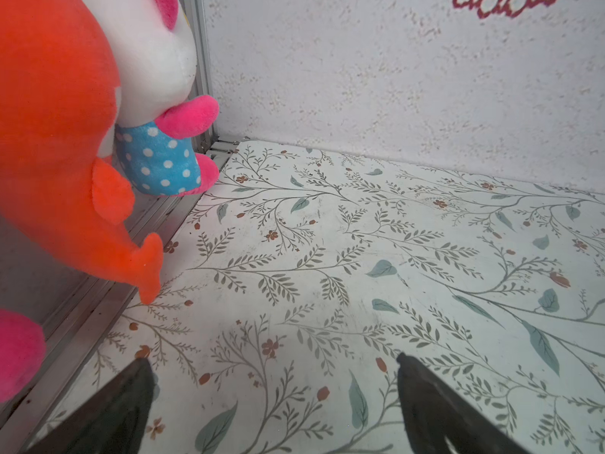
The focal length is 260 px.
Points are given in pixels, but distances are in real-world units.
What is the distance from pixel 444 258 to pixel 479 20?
263 mm

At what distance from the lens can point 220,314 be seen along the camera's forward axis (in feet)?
0.704

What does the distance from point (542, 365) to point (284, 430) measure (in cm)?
19.7

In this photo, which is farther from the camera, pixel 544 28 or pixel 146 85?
pixel 544 28

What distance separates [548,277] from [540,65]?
0.238m

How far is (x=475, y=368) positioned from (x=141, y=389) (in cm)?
22.2

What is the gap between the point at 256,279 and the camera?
9.49 inches

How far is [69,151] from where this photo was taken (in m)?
0.134

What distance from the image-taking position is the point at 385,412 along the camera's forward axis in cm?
17.8

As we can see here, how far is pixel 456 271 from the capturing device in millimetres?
264

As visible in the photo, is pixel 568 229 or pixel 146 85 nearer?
pixel 146 85

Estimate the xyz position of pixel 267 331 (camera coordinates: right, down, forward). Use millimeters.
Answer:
(-30, 79, 208)

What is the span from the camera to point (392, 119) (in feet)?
1.297

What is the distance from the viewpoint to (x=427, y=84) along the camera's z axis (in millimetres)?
360

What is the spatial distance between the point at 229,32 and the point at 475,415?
0.454 meters

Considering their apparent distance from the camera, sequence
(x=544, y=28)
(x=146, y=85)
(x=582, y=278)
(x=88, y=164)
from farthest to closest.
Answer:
1. (x=544, y=28)
2. (x=582, y=278)
3. (x=146, y=85)
4. (x=88, y=164)

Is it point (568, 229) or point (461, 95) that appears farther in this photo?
point (461, 95)

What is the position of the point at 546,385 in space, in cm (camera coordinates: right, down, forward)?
(17.2, 10.5, 19.9)

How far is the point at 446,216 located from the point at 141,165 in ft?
1.100

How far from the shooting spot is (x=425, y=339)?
0.215 metres

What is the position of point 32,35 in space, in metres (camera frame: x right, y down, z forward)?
(-0.119, -0.080, 0.103)

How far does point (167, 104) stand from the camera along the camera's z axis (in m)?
0.199

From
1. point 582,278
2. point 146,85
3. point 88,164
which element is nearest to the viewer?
point 88,164
